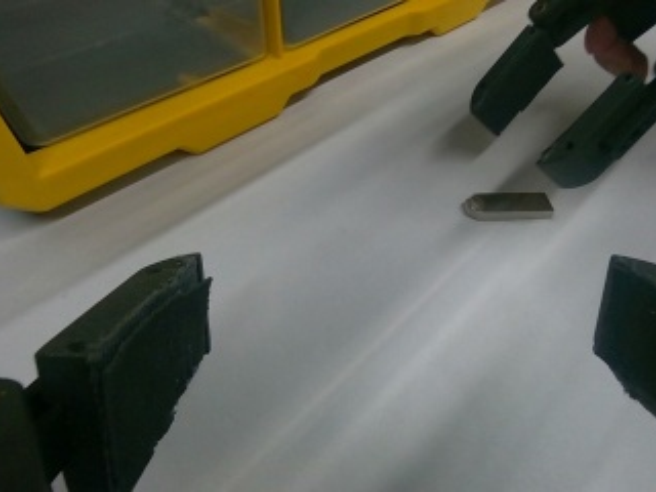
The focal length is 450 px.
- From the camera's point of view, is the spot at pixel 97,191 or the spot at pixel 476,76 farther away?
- Measured from the camera, the farther of the spot at pixel 476,76 and the spot at pixel 97,191 is the spot at pixel 476,76.
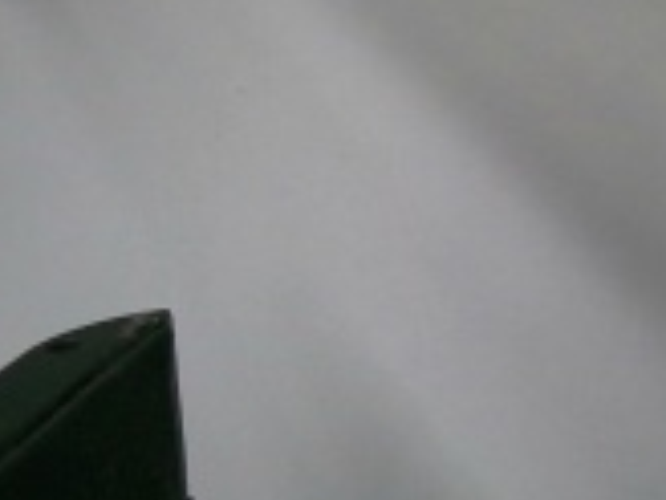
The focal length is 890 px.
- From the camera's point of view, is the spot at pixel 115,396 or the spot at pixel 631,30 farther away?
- Measured from the camera, the farther of the spot at pixel 631,30 and the spot at pixel 115,396 is the spot at pixel 631,30.
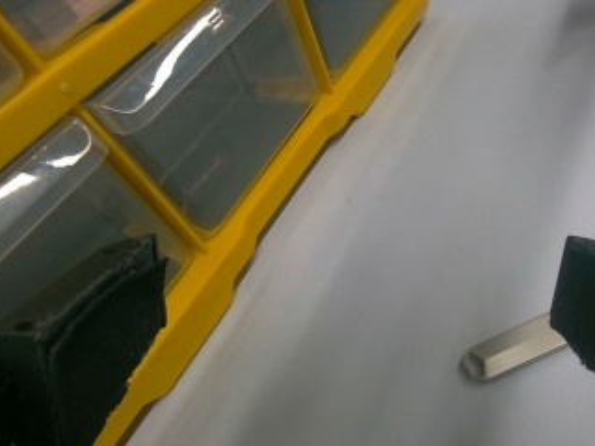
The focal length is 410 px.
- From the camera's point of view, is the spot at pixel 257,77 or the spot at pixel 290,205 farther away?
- Measured from the camera, the farther of the spot at pixel 290,205 and the spot at pixel 257,77 is the spot at pixel 290,205.
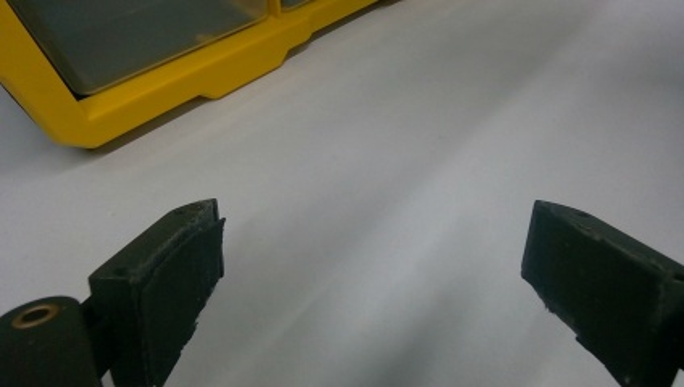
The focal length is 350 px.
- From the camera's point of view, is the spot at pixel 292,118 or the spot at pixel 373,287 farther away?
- Measured from the camera, the farther of the spot at pixel 373,287 and the spot at pixel 292,118 is the spot at pixel 292,118.
